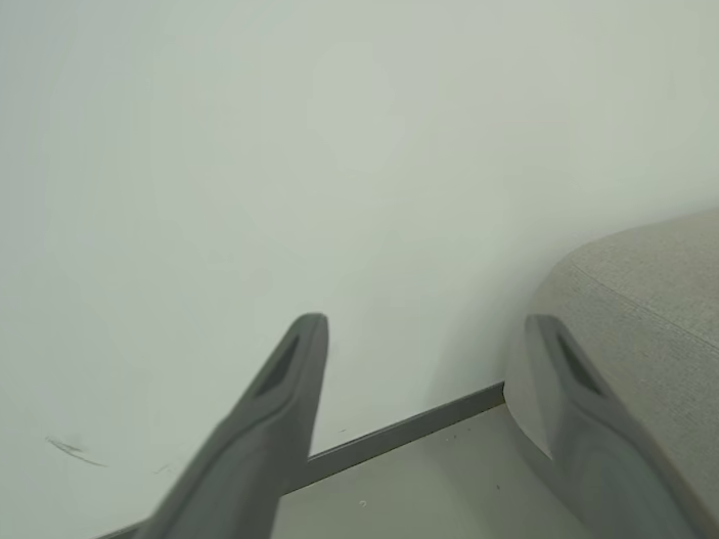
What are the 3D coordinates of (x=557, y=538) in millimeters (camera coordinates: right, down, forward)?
(246, 338, 573)

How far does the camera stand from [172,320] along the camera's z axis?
1.604 feet

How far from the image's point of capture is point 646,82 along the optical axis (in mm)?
584

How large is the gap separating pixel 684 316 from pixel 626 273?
0.078 metres

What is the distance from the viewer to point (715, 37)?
1.938 ft

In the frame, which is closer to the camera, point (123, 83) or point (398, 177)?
point (123, 83)

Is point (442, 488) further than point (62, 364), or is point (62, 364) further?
point (442, 488)

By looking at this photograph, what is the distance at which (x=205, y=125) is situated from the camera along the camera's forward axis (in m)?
0.423

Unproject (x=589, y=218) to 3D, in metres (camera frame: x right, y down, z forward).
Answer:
(0.322, -0.073, 0.661)

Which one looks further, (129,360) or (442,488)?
(442,488)

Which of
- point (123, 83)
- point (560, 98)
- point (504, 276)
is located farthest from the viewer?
point (504, 276)

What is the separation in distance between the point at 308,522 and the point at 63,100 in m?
0.518

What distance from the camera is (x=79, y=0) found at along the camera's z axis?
1.174ft

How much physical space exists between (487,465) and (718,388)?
1.287ft

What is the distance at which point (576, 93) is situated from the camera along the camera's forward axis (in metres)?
0.552

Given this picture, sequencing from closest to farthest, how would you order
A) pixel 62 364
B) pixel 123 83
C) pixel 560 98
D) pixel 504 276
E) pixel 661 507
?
1. pixel 661 507
2. pixel 123 83
3. pixel 62 364
4. pixel 560 98
5. pixel 504 276

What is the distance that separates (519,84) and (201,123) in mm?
319

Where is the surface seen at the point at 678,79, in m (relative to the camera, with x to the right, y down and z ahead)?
(0.418, -0.254, 0.604)

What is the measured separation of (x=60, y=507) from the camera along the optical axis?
0.531 m

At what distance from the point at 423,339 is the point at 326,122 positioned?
0.307 m

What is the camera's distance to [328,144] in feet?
1.544

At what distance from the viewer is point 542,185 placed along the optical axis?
59.8cm
